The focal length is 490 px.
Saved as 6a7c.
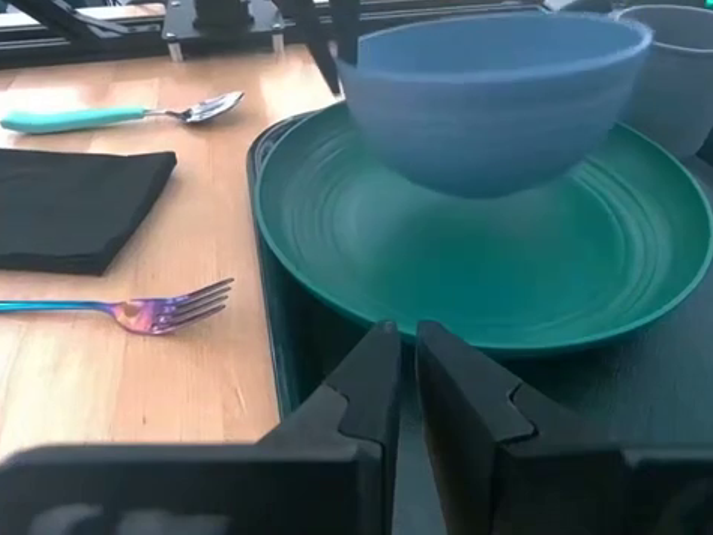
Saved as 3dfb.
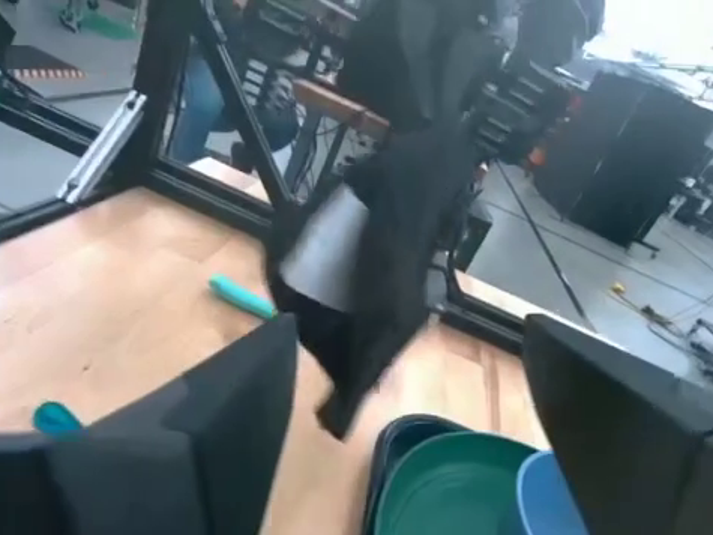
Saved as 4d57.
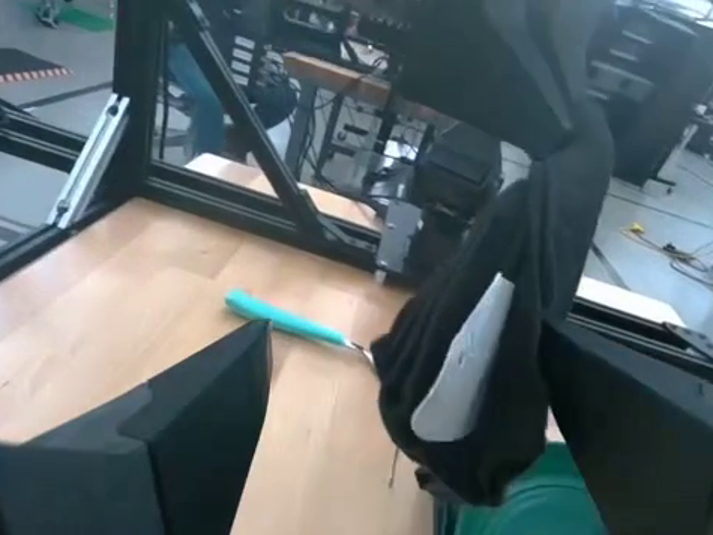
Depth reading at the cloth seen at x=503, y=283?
I'd estimate 11.7 centimetres.
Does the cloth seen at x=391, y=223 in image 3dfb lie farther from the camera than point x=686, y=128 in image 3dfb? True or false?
false
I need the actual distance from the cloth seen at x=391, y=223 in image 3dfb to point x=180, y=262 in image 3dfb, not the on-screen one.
Straight line: 36.9 centimetres.
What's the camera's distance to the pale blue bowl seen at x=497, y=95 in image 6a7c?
Approximately 19.6 centimetres.
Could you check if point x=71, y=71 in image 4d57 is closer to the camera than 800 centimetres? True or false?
true
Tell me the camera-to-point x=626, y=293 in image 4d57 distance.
Its depth is about 70.4 centimetres.
